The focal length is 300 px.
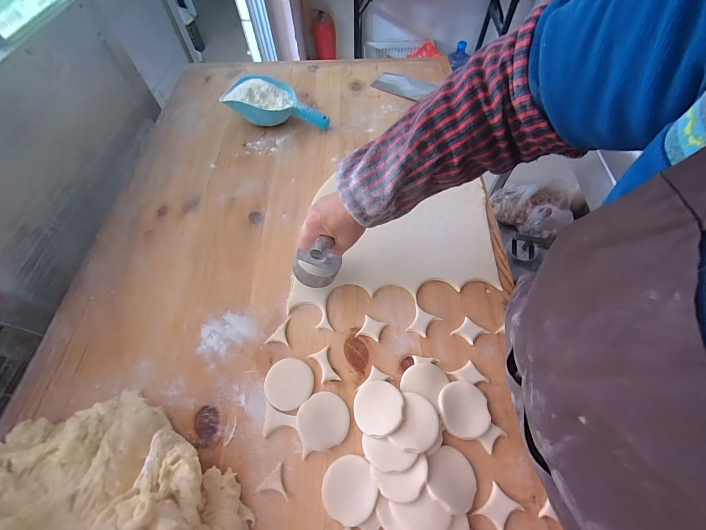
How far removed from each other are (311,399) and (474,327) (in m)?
0.27

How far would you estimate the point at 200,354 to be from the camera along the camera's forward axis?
0.47 metres

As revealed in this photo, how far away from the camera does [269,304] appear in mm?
509

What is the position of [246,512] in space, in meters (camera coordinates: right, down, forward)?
(-0.130, 0.303, 0.367)

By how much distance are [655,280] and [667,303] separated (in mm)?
16

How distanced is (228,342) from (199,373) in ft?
0.19

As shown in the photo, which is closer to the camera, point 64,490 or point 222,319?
point 64,490

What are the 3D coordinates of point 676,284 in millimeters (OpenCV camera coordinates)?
(158, 10, 147)

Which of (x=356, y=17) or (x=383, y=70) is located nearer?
(x=383, y=70)

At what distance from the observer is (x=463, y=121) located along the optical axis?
30.3 cm

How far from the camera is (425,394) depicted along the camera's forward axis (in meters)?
0.42

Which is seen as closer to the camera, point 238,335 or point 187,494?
point 187,494

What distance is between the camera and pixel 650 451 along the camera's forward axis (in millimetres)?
149

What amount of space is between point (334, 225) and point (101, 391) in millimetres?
428

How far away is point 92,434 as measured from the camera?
0.35 m

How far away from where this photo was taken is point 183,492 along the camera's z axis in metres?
0.33

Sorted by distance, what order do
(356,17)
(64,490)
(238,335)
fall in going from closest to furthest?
(64,490) < (238,335) < (356,17)

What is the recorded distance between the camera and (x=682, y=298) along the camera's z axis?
14.1 centimetres

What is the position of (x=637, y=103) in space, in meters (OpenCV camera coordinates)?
(0.184, -0.105, 0.194)

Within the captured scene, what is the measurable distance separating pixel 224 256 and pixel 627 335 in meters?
0.56

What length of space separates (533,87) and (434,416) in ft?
1.26

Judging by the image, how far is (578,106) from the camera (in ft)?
0.76

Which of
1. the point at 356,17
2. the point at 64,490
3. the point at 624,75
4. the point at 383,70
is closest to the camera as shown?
the point at 624,75
